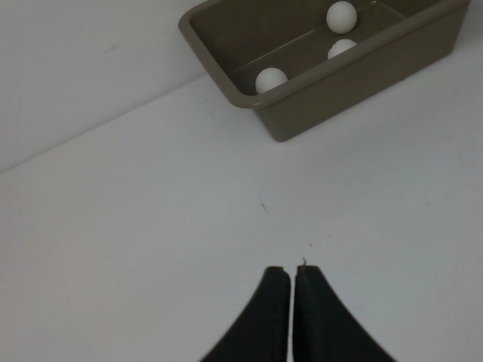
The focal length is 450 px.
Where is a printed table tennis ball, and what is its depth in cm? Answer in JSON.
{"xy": [345, 25], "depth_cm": 59.0}
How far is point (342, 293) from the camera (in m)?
0.379
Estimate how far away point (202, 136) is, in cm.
54.7
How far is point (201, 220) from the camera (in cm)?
46.4
